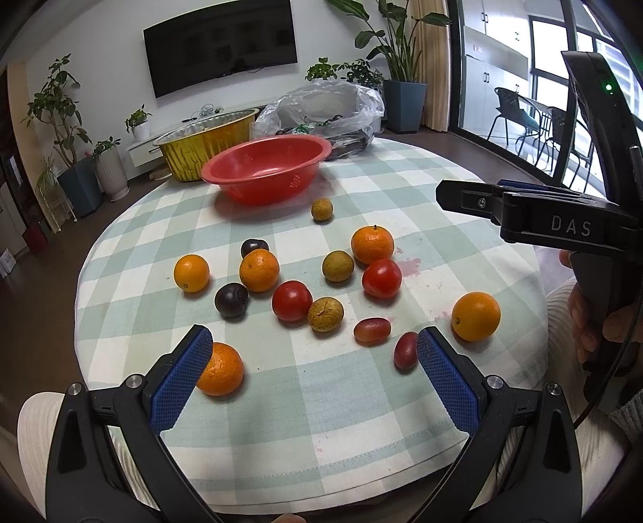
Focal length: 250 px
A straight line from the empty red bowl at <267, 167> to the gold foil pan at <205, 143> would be five inches long.
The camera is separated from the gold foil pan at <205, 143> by fifteen inches.
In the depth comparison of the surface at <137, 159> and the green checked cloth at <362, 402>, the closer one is the green checked cloth at <362, 402>.
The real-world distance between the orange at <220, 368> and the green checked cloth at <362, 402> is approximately four inches.
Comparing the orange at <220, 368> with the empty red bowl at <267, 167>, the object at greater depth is the empty red bowl.
